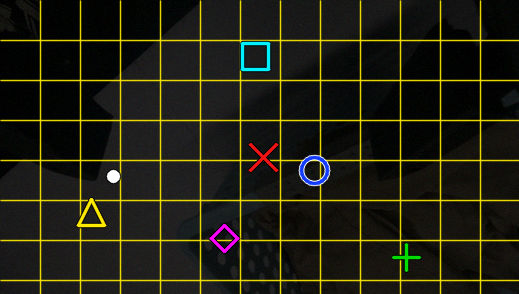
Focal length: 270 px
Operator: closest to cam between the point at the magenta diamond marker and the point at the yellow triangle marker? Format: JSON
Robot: {"answer": "point at the magenta diamond marker"}
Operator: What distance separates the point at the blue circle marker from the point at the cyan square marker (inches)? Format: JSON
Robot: {"answer_in": 4}
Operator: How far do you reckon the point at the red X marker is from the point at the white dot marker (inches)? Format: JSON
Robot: {"answer_in": 6}
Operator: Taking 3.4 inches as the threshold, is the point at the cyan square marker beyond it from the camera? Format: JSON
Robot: {"answer": true}
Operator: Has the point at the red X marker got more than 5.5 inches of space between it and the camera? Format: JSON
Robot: {"answer": true}
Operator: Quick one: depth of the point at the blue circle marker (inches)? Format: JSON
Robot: {"answer_in": 5}
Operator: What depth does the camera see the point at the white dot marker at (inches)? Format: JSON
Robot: {"answer_in": 10}
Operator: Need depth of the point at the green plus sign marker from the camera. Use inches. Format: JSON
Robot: {"answer_in": 6}
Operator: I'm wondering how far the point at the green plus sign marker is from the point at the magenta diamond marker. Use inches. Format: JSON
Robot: {"answer_in": 4}
